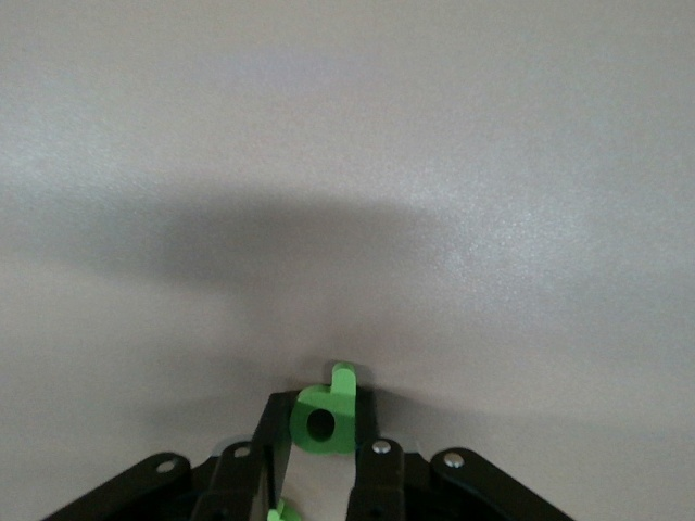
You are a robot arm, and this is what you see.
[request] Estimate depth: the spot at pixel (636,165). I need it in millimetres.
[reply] Approximately 147 millimetres.
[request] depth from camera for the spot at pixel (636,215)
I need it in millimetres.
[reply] Approximately 148 millimetres.
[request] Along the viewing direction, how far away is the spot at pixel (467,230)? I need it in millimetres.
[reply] Approximately 151 millimetres.
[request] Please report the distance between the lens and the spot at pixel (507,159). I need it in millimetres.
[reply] Approximately 149 millimetres.
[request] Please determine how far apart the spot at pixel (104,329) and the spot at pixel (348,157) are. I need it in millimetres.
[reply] Approximately 113 millimetres.
